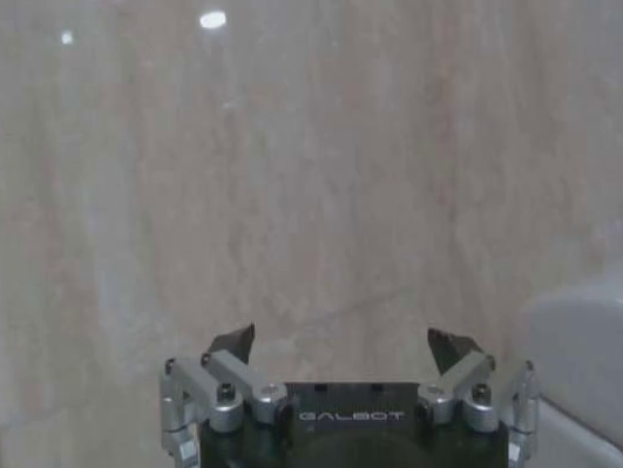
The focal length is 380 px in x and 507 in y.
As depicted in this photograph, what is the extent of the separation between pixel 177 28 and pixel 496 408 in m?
0.288

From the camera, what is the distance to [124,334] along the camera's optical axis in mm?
285

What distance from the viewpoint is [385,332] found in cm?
31.5

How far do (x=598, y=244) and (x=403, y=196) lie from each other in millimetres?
198

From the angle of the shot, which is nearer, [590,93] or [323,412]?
[323,412]

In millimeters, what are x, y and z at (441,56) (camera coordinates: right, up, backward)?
(113, 116, -320)

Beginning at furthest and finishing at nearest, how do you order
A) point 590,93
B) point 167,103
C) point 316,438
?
point 590,93 → point 167,103 → point 316,438

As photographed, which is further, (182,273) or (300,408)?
(182,273)

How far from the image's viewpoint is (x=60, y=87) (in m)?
0.298

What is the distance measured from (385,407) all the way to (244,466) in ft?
0.151

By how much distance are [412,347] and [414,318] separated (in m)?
0.019

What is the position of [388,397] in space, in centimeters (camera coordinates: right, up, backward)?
(2.6, -4.1, -12.7)

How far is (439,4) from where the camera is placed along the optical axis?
0.318m

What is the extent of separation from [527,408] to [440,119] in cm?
22.3

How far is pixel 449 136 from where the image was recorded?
32.1 cm

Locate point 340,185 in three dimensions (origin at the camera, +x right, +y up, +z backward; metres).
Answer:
(0.024, 0.030, -0.311)

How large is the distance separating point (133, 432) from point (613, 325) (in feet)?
1.043

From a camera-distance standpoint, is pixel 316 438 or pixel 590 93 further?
pixel 590 93

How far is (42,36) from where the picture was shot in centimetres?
30.1

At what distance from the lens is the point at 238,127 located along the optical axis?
0.300 meters

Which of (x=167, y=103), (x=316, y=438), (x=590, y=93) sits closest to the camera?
(x=316, y=438)

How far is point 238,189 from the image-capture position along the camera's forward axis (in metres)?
0.301

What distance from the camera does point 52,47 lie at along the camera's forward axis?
29.9cm
